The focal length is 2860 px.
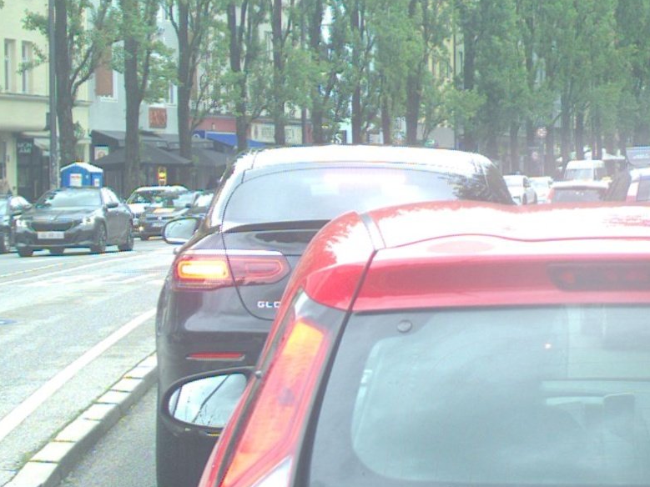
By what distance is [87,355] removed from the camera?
2198 cm

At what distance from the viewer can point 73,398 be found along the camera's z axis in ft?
58.0

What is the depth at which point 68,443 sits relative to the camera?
14827 mm

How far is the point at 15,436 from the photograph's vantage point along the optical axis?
15.1 m

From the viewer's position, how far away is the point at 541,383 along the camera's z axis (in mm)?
5648

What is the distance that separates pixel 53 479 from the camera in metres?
13.3

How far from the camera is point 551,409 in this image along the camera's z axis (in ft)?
17.7
